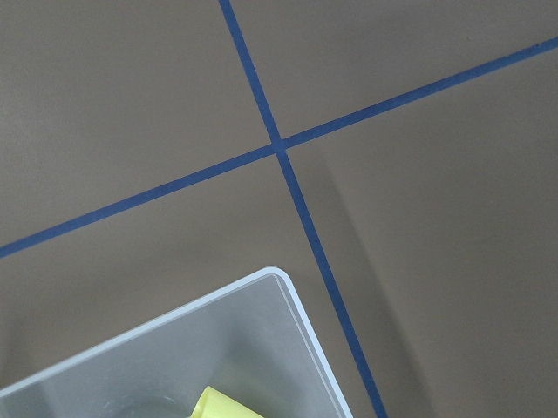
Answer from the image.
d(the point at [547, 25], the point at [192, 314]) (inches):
17
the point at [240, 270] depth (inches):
15
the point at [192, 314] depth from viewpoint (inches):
15
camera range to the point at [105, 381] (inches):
15
